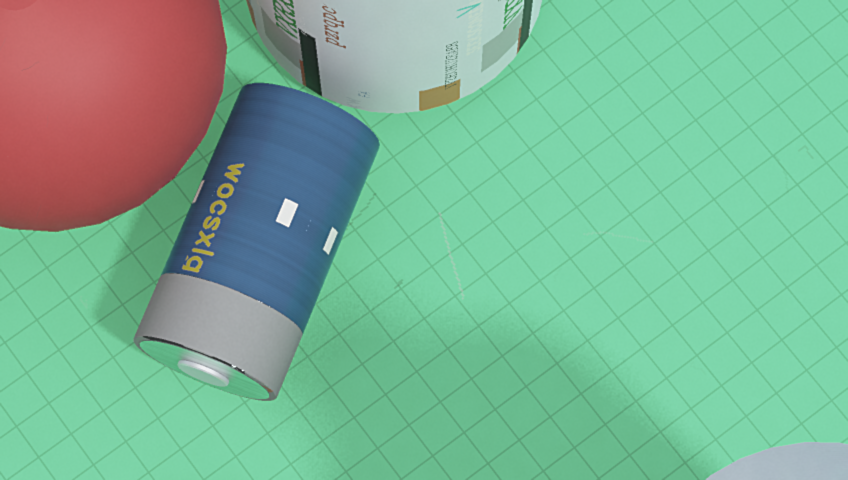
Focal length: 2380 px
**Question:** How far away from the viewer does the point at 246,125 sit?
a) 0.354 m
b) 0.507 m
c) 0.247 m
**Answer:** b)

**Question:** I'd like the distance from the camera to the battery located at 258,241.
a) 0.497 m
b) 0.784 m
**Answer:** a)

**Question:** Would you say the point at 242,105 sits under 0.21 m away from the camera?
a) No
b) Yes
**Answer:** a)

**Question:** At what distance from the camera does the point at 572,442 appear?
a) 0.971 m
b) 0.276 m
c) 0.147 m
d) 0.518 m
**Answer:** d)

